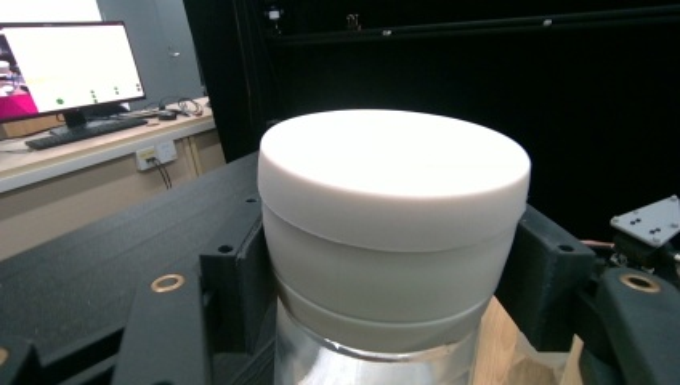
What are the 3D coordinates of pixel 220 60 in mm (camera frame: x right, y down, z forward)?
(-460, -510, 1332)

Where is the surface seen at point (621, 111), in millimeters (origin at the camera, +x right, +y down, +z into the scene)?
(769, -223, 945)

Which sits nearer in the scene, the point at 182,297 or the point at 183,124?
the point at 182,297

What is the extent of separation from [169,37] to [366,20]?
3478 mm

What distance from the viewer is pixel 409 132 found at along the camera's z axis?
83mm

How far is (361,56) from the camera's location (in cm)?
128.4

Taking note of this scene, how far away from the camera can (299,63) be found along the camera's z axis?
56.04 inches

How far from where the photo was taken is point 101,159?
1229 millimetres

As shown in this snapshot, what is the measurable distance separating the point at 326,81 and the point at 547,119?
2.625 ft

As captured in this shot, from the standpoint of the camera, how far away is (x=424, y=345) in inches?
2.79

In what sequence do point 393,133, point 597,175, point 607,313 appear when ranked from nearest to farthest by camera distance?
point 607,313 < point 393,133 < point 597,175

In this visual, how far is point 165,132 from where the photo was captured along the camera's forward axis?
4.621ft

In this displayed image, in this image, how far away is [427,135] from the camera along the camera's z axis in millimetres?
82

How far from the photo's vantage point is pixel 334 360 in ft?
0.244

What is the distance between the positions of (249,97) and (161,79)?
3.050 meters

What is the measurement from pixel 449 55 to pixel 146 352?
1242 mm

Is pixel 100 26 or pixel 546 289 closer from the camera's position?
pixel 546 289
